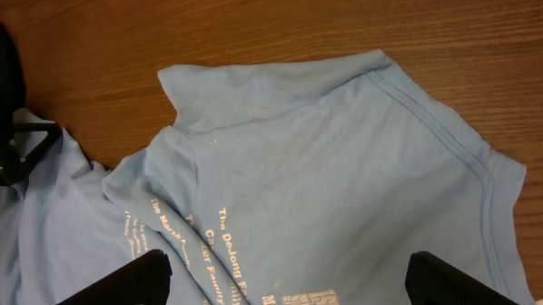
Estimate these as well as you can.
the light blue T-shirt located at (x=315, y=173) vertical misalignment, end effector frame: Down: 56 mm.
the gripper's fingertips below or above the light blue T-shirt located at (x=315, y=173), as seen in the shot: Below.
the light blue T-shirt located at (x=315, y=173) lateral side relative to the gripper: Right.
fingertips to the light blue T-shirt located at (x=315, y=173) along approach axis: 173 mm.
